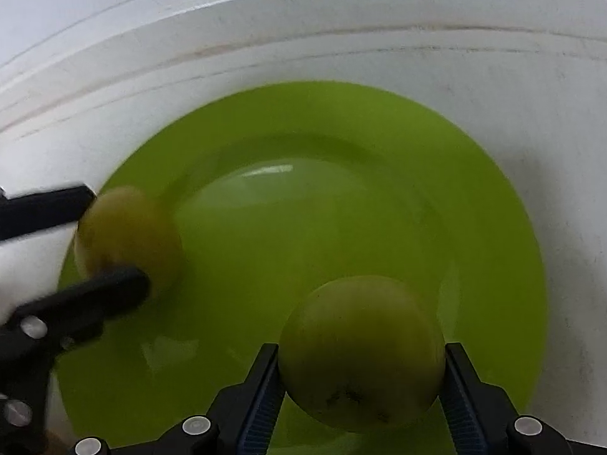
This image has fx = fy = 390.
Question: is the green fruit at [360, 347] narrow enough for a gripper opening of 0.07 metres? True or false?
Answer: true

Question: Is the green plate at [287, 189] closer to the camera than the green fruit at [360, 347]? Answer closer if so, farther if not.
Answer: farther

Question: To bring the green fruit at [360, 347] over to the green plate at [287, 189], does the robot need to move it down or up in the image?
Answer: up

